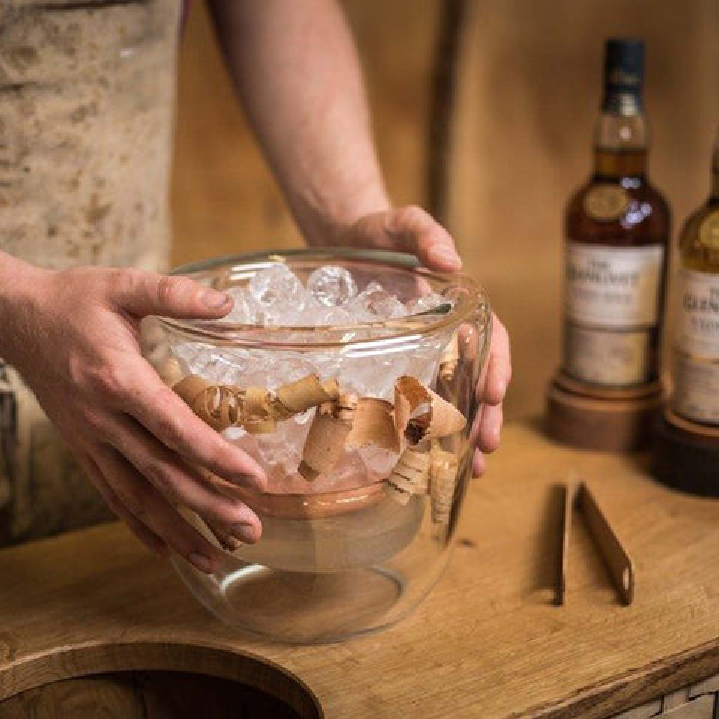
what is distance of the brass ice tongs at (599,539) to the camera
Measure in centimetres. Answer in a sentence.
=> The estimated depth of the brass ice tongs at (599,539) from the camera is 128.5 centimetres.
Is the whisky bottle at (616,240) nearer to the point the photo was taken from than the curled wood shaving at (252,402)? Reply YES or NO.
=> NO
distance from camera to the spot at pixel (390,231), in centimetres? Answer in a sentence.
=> Measured from the camera, the spot at pixel (390,231) is 130.4 centimetres away.
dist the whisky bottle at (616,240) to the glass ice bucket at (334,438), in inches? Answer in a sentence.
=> The actual distance between the whisky bottle at (616,240) and the glass ice bucket at (334,438) is close to 17.5 inches.
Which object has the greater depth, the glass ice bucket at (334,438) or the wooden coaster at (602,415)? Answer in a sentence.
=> Of the glass ice bucket at (334,438) and the wooden coaster at (602,415), the one with the larger depth is the wooden coaster.
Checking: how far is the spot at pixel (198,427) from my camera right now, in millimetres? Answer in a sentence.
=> The range from the camera to the spot at pixel (198,427) is 1055 millimetres.
